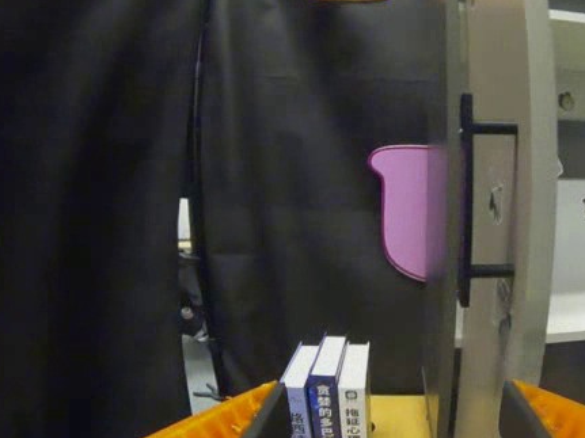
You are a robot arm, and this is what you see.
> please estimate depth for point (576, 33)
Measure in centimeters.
43.7 centimeters.
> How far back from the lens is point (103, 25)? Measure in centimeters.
52.7 centimeters.
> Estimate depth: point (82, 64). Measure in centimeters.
51.7 centimeters.
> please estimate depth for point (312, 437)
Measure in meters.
0.484 meters.
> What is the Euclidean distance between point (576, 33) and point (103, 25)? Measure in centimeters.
66.0 centimeters.
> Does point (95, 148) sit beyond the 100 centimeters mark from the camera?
No.
